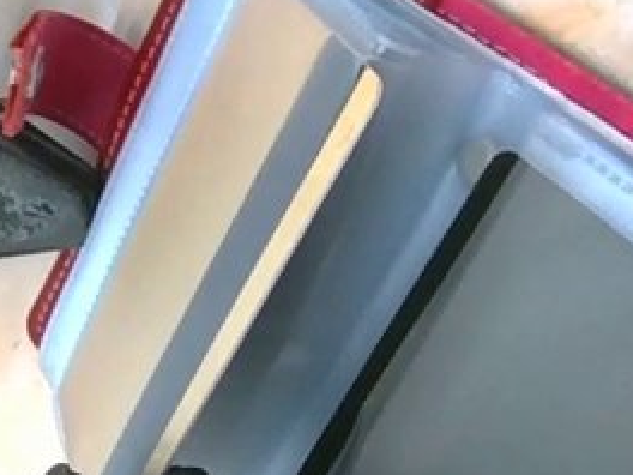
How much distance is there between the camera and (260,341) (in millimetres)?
146

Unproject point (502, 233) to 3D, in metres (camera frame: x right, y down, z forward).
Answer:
(0.023, 0.000, 0.137)

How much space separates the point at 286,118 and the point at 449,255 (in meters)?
0.028

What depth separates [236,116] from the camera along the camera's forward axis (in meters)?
0.147

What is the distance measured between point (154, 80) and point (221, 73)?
19 mm

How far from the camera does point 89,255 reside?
0.589 feet

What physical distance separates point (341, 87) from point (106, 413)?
6.2 centimetres

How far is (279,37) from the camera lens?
14.3 centimetres

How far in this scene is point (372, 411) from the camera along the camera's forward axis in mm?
148

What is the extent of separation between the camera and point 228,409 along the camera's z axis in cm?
15.0

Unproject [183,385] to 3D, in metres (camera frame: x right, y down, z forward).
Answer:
(-0.019, 0.020, 0.141)

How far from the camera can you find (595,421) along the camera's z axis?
12.6 cm

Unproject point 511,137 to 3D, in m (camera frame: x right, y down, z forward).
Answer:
(0.024, -0.012, 0.138)

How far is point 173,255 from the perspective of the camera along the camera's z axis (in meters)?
0.152

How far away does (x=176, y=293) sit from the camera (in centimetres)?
14.7
